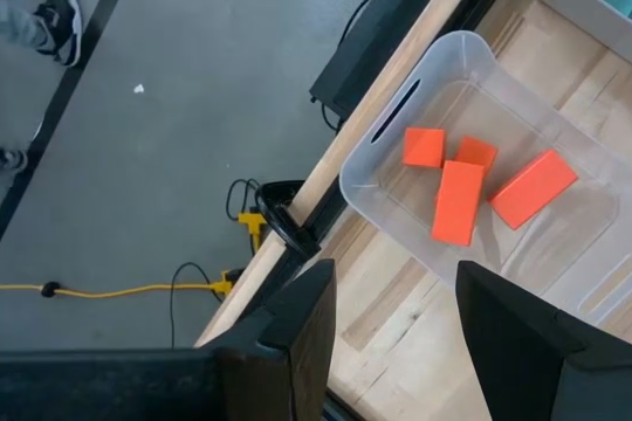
If the gripper and the red-orange block at <548, 176> were listed in the camera's left-to-right order, would the red-orange block at <548, 176> come first?
A. yes
B. no
B.
If the image centre were the origin and the x-axis pointed right, would the red-orange block at <548, 176>'s x value be positive or negative?
A. positive
B. negative
A.
